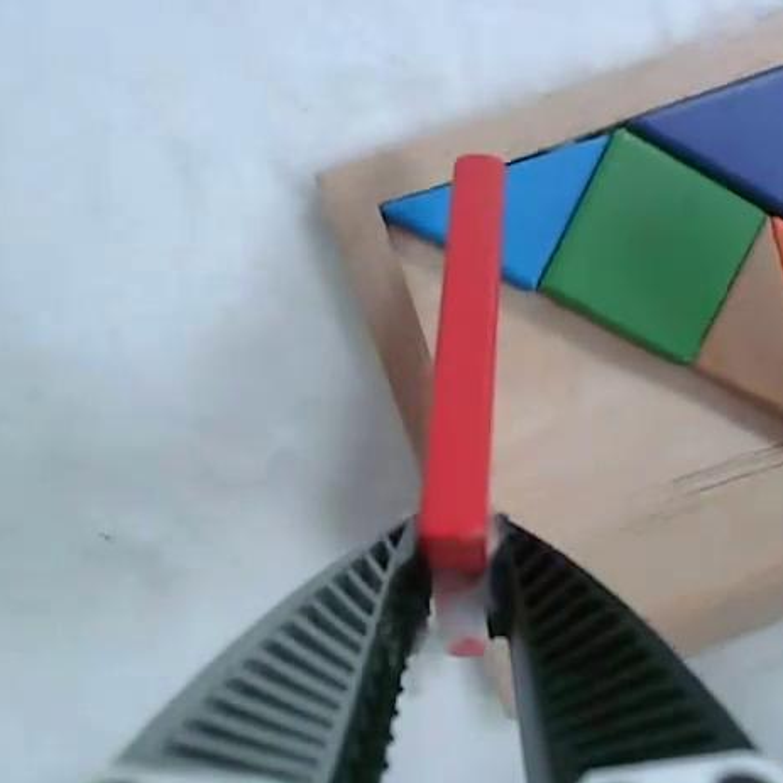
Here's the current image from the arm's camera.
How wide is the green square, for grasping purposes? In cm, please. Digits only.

3.3

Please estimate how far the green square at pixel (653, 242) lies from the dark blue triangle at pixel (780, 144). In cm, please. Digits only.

2.8

